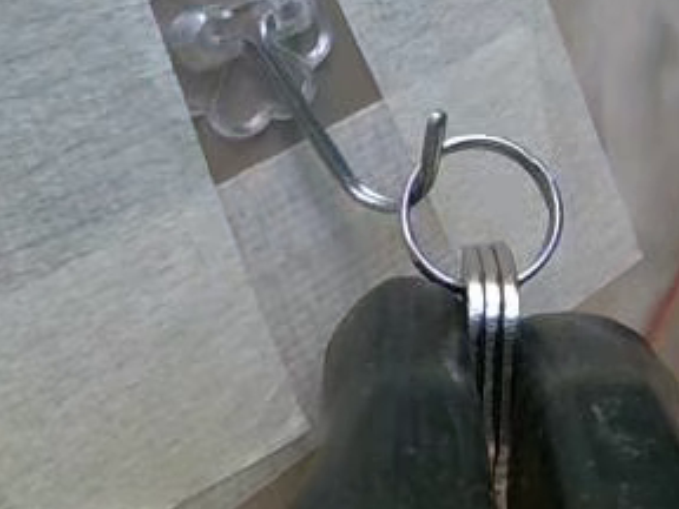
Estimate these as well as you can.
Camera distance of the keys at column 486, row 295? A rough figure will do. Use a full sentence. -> Measured from the camera, the keys at column 486, row 295 are 110 millimeters away.
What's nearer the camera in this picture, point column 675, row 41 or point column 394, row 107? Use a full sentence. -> In the depth comparison of point column 675, row 41 and point column 394, row 107, the closer one is point column 394, row 107.
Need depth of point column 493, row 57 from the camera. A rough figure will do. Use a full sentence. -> Measured from the camera, point column 493, row 57 is 132 millimeters away.
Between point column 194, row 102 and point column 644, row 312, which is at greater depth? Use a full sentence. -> From the camera's viewpoint, the farther of point column 194, row 102 and point column 644, row 312 is point column 644, row 312.
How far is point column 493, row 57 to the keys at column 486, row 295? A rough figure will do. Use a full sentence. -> The distance from point column 493, row 57 to the keys at column 486, row 295 is 40 millimeters.
